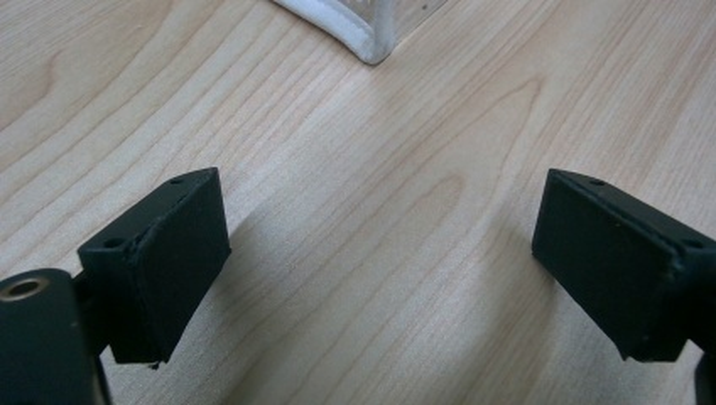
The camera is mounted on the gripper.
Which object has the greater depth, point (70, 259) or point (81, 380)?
point (70, 259)
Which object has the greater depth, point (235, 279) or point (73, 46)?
point (73, 46)
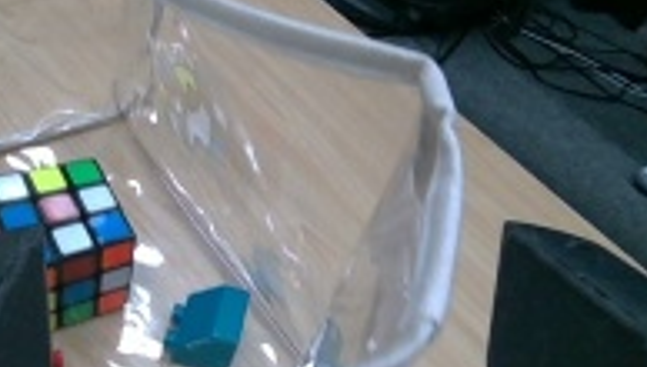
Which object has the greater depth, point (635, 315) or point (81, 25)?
point (81, 25)
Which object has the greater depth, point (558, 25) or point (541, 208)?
point (558, 25)
